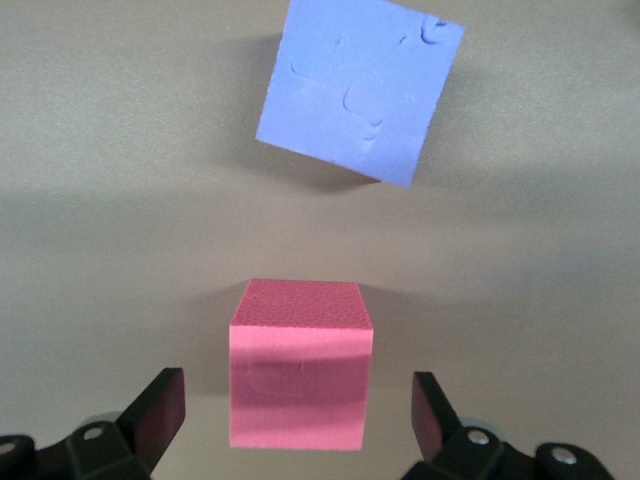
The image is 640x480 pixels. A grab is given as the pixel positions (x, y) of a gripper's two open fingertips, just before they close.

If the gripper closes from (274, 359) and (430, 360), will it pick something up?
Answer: No

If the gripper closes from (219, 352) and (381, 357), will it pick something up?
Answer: Yes

